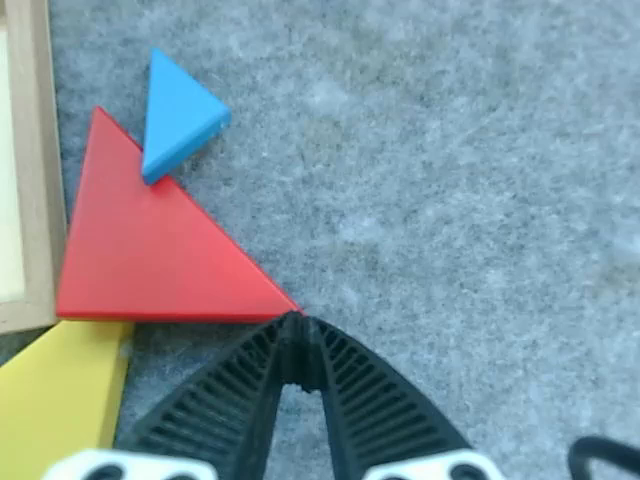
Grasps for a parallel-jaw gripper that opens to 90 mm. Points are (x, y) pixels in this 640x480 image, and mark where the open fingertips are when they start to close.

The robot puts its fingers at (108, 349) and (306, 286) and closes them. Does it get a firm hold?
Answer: No

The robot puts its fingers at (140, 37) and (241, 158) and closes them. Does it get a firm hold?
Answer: Yes

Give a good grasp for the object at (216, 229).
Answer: [[64, 184], [247, 179]]

